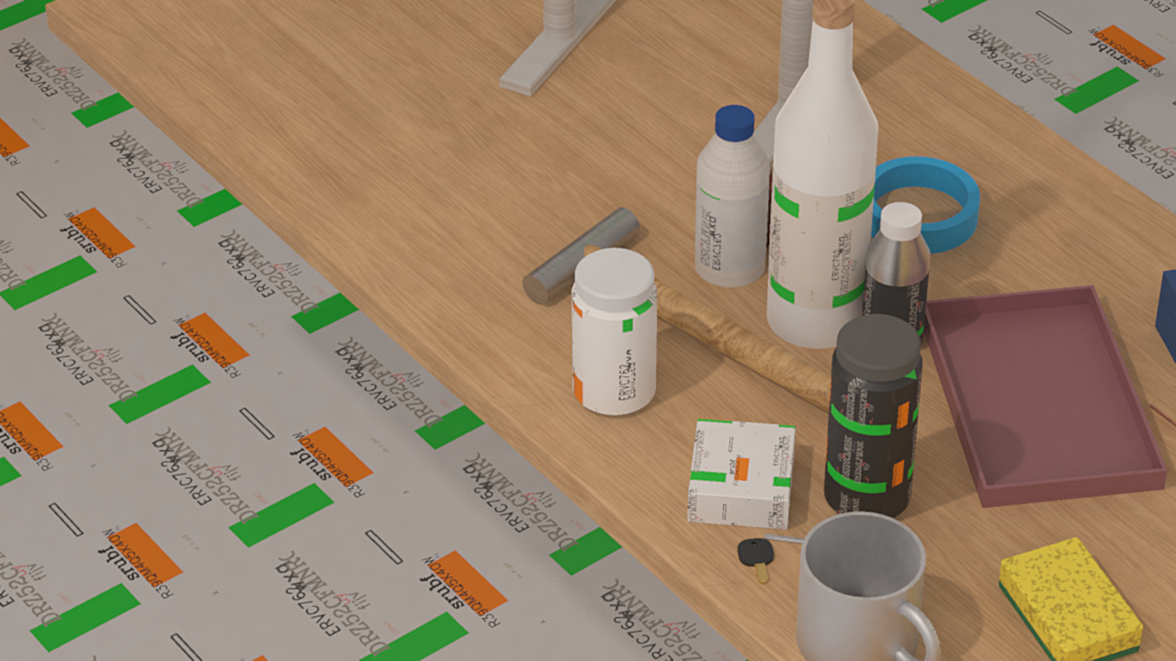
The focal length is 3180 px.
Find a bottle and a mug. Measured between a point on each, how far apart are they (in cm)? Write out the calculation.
Bottle: at (898, 267), depth ≈ 237.0 cm
Mug: at (863, 571), depth ≈ 222.2 cm
Offset across the image ≈ 21.9 cm
Depth offset = 237.0 − 222.2 = 14.8 cm
Straight-line distance = √(offset across the image² + depth offset²) = √(21.9² + 14.8²) = 26.4 cm
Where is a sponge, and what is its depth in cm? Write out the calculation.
Position in the image: (1069, 603)
Edge pixels: (1032, 632), (1108, 578)
Size in the image = √((1108 − 1032)² + (632 − 578)²) = 93 px
True size ≈ 6.7 cm
Distance = focal length × true size / size in the image = 3180 × 6.7 / 93 = 229.1 cm
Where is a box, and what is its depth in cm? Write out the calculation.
Position in the image: (741, 474)
Edge pixels: (691, 469), (791, 477)
Size in the image = √((791 − 691)² + (477 − 469)²) = 100 px
True size ≈ 7.3 cm
Distance = focal length × true size / size in the image = 3180 × 7.3 / 100 = 232.1 cm
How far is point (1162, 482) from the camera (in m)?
2.314
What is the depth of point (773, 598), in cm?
223.9
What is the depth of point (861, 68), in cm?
270.5
